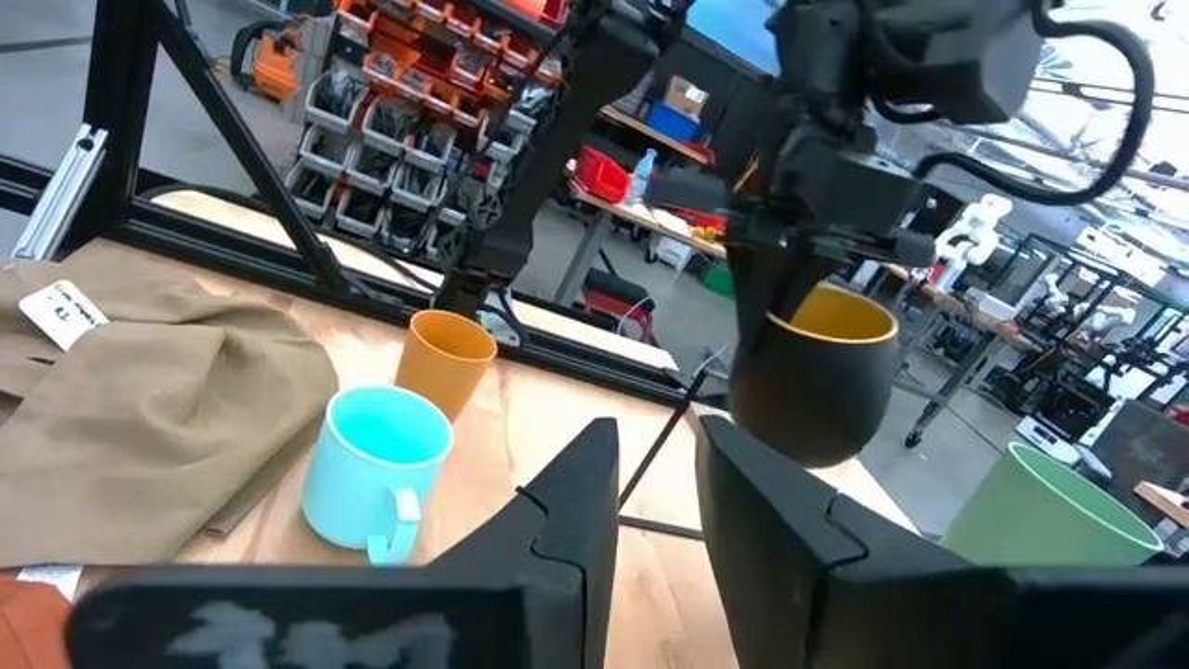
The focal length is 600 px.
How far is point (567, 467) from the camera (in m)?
0.08
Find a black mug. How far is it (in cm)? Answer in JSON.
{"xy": [814, 380], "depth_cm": 37.0}
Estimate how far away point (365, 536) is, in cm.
39.9
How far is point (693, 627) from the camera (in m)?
0.50
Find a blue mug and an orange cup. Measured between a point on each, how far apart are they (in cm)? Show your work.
Blue mug: pixel (378, 463), depth ~ 37.0 cm
Orange cup: pixel (450, 363), depth ~ 49.9 cm
Offset across the image ~ 5.8 cm
Depth offset = 49.9 - 37.0 = 12.9 cm
Distance = sqrt(offset across the image**2 + depth offset**2) = sqrt(5.8**2 + 12.9**2) = 14.1 cm
